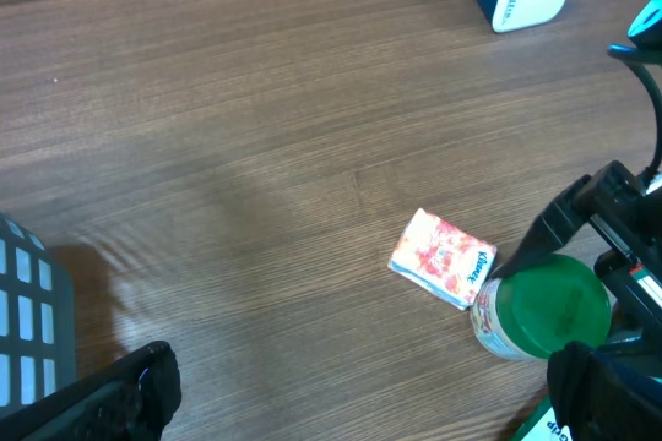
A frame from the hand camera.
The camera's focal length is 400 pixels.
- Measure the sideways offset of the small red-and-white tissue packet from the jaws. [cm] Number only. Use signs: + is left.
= -6
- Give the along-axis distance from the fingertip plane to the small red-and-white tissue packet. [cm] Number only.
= 20
